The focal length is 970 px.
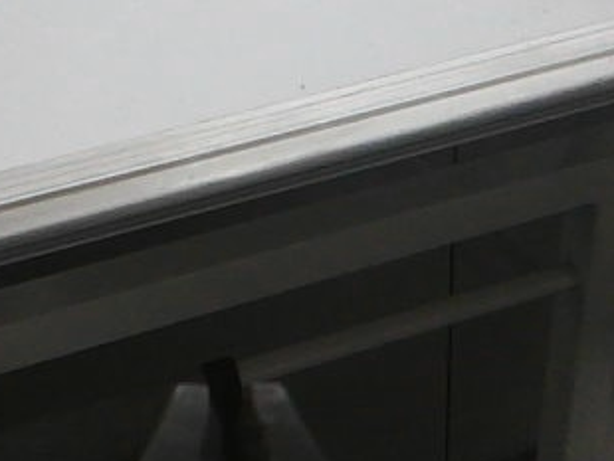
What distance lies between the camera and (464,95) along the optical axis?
26.9 cm

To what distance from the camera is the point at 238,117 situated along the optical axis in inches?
10.20

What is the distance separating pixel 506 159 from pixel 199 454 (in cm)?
21.2

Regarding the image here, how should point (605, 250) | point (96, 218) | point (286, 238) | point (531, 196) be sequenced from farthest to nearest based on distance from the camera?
point (605, 250) → point (531, 196) → point (286, 238) → point (96, 218)

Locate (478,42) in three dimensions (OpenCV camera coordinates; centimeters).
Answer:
(4.8, -5.3, 27.7)

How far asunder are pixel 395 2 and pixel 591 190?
0.351 feet

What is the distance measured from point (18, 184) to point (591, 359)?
28.0 centimetres

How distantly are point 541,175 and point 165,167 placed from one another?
4.87 inches

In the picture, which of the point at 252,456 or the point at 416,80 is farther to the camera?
the point at 416,80

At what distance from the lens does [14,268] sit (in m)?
0.24

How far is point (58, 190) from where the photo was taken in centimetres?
24.0

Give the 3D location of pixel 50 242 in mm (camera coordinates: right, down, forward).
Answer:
(-64, 3, 240)

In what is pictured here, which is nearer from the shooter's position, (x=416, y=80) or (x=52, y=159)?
(x=52, y=159)

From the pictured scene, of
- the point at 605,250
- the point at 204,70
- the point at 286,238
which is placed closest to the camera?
the point at 204,70

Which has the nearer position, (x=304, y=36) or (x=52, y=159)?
(x=52, y=159)

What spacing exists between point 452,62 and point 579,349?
0.635 feet

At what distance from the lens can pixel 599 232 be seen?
380mm

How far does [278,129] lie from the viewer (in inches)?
10.10

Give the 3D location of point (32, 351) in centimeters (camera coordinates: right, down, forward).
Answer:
(-8.1, 3.6, 28.5)

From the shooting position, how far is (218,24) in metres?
0.26

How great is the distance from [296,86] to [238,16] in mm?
25

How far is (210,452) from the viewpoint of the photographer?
0.313 feet

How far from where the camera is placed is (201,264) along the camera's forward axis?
276 mm
